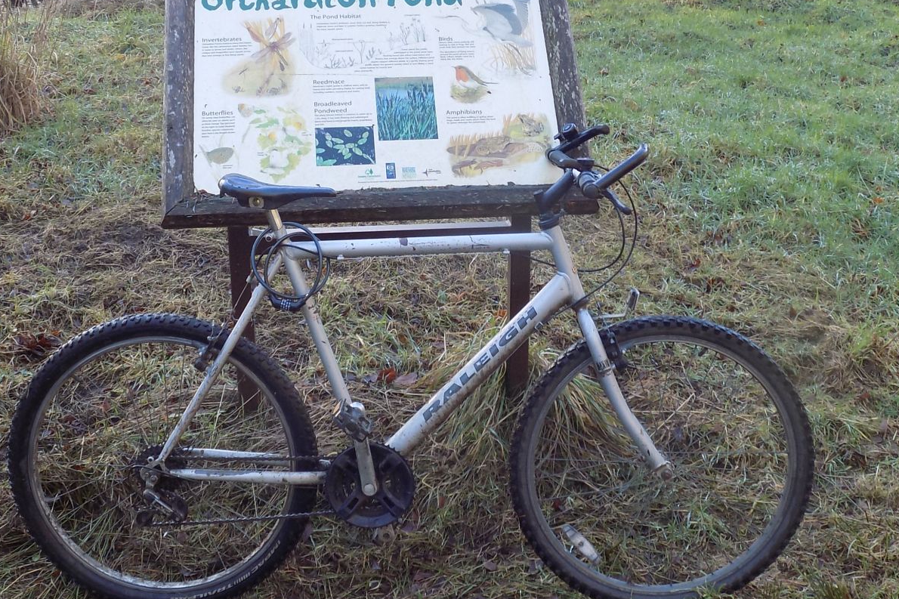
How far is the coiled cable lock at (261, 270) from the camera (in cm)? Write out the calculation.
Endpoints: (265, 230), (314, 295)
Real size ≈ 21.7 cm
Size in the image = sqrt((314 - 265)^2 + (295 - 230)^2) = 81 px
Focal length ≈ 970 px
Depth = focal length * real size / size in the image = 970 * 21.7 / 81 = 259.9 cm
